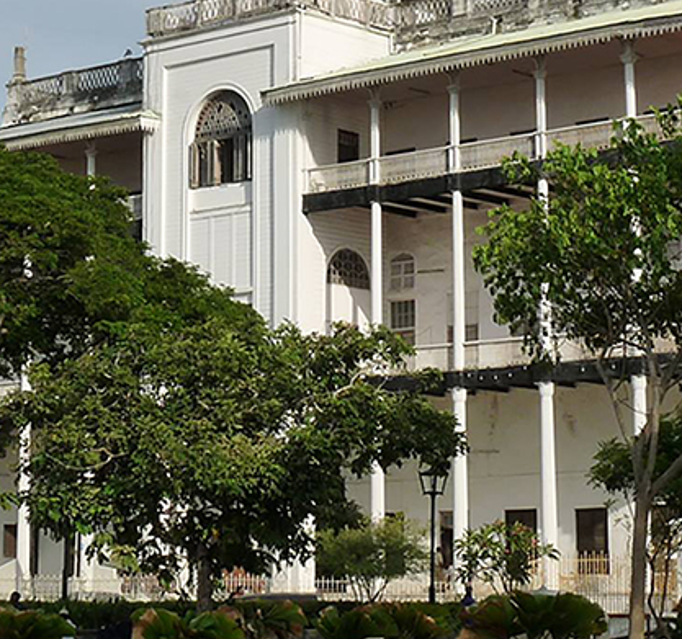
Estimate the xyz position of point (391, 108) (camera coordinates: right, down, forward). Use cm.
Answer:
(120, -497, 4785)

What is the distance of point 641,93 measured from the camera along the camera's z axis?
43.6 metres

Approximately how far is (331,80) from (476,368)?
289 inches

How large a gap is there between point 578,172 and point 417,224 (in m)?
24.2

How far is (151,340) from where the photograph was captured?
3204 centimetres

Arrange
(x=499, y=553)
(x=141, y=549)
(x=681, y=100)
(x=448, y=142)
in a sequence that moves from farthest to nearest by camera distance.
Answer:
(x=448, y=142) → (x=499, y=553) → (x=141, y=549) → (x=681, y=100)

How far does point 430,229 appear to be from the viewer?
4741cm

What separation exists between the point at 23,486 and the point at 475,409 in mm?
11964

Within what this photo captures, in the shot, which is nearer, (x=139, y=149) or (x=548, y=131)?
(x=548, y=131)

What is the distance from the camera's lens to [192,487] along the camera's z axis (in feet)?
101

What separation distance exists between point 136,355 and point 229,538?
3218 mm

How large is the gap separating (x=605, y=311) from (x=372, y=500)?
2002 cm

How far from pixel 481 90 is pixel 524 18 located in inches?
74.6

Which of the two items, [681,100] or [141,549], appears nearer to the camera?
[681,100]

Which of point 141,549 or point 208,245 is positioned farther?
point 208,245

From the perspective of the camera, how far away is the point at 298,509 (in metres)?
31.7

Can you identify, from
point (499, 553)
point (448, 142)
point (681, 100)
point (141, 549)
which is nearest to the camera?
point (681, 100)

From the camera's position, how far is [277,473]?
30312mm

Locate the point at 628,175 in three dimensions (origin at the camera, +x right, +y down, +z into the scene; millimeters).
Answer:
(3296, -1646, 23243)

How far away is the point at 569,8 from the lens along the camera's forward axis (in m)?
44.8

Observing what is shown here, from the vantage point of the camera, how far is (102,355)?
106 feet

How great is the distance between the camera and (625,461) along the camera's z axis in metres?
30.9

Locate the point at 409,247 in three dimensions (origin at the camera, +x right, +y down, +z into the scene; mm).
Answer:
(1616, -1692, 47874)
